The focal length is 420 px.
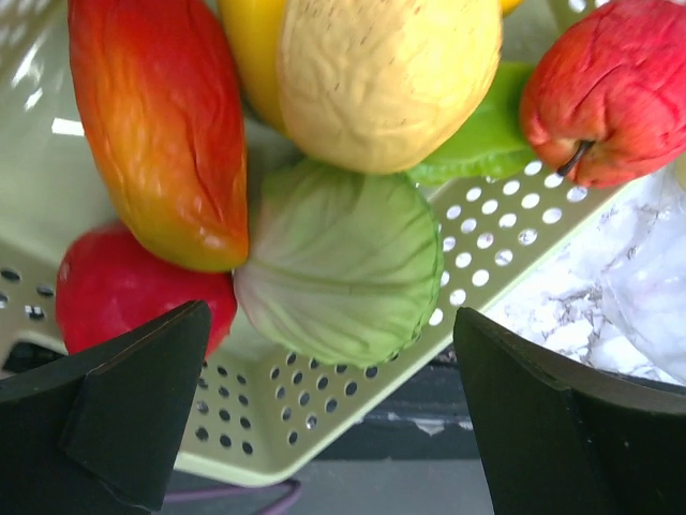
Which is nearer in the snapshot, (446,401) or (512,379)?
(512,379)

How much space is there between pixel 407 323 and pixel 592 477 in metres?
0.115

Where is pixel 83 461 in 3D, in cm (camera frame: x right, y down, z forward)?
(-5.0, 3.8, 7.9)

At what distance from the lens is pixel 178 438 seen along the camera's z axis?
0.123 m

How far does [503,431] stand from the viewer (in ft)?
0.329

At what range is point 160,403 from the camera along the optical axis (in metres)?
0.111

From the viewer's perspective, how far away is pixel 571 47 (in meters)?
0.153

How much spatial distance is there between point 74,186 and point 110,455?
5.81 inches

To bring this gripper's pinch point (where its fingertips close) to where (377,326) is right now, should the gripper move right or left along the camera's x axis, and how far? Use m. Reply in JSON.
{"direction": "right", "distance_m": 0.019}

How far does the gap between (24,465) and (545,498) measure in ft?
0.298

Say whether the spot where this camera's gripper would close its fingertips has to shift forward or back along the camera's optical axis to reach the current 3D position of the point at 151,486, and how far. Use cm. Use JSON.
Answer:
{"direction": "back", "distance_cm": 4.2}

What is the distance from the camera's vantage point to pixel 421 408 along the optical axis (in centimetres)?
38.1

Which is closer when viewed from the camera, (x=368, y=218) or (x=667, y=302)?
(x=368, y=218)

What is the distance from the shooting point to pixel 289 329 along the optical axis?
178 millimetres

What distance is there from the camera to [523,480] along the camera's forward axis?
88 millimetres

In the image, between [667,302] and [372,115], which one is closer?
[372,115]

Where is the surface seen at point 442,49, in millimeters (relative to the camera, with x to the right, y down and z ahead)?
(26, -57, 112)

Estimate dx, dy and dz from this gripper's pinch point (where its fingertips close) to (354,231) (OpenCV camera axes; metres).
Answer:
(0.010, -0.031, 0.015)

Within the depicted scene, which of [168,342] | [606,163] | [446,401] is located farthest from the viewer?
[446,401]

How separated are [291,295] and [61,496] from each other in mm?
103

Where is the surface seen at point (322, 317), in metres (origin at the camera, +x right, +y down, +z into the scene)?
(-0.010, 0.022, 0.170)

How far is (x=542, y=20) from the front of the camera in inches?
8.41

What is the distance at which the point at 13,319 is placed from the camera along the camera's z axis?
0.571ft

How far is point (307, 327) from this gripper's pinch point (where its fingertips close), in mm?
27

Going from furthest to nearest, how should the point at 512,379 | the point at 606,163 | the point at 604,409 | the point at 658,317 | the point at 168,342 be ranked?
the point at 658,317, the point at 606,163, the point at 168,342, the point at 512,379, the point at 604,409

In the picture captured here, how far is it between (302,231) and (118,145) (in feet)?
0.227

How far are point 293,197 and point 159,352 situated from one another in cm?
8.2
